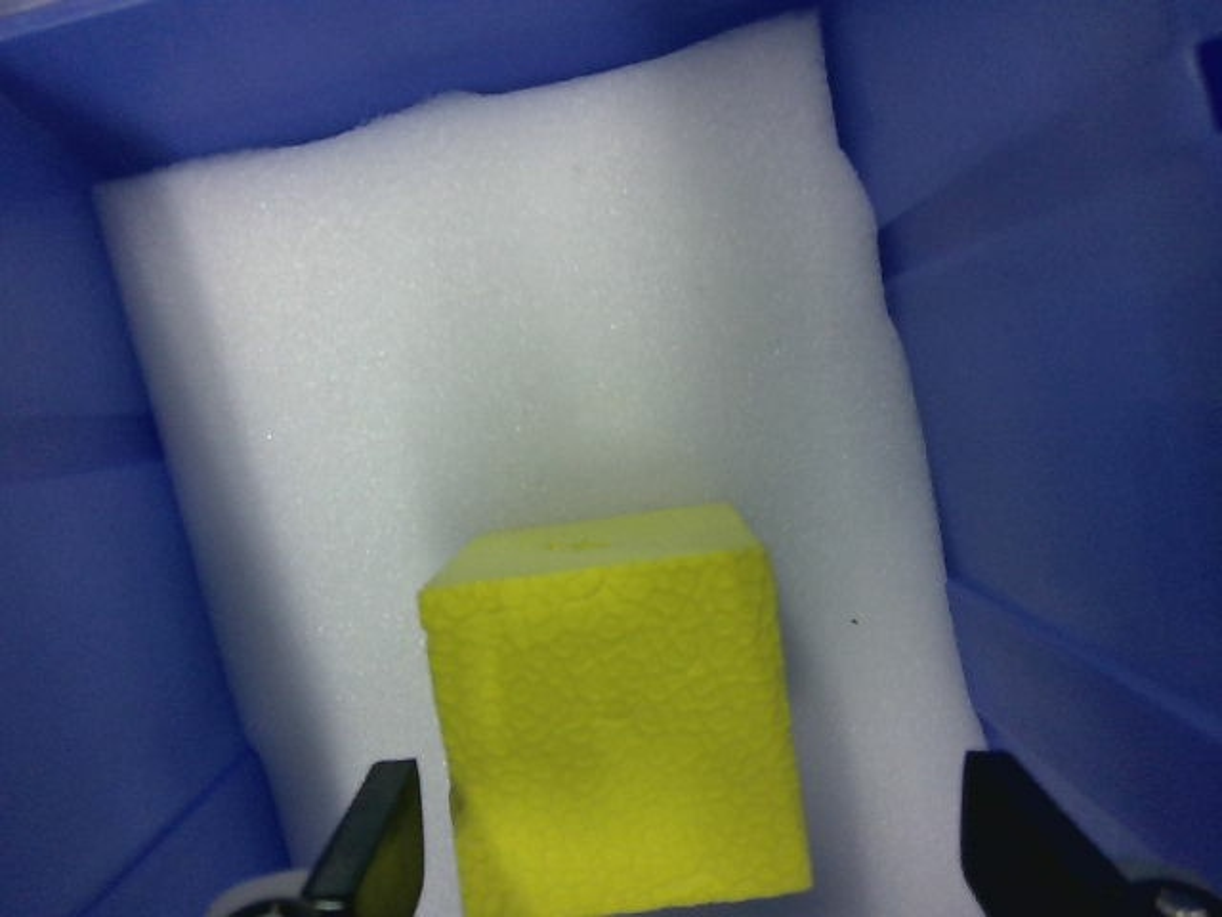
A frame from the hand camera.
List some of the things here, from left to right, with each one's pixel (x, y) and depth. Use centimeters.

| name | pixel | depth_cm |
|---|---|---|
| white foam sheet | [380, 348] | 20.2 |
| yellow foam block | [615, 717] | 14.6 |
| blue plastic bin | [1043, 178] | 13.0 |

